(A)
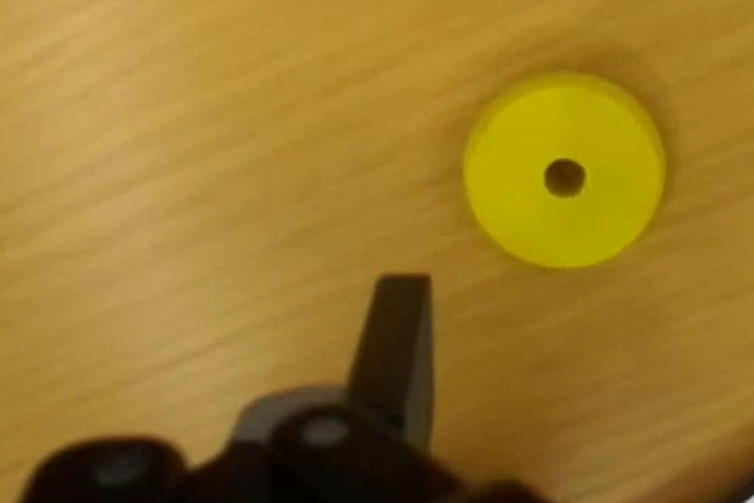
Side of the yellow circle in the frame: right.
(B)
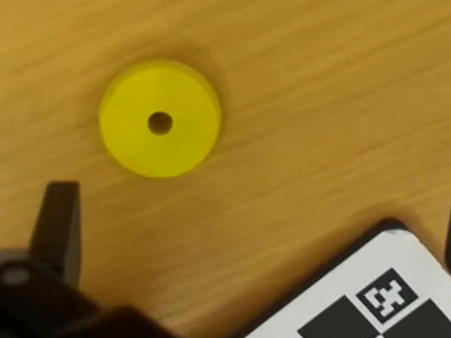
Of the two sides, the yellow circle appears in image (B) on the left.
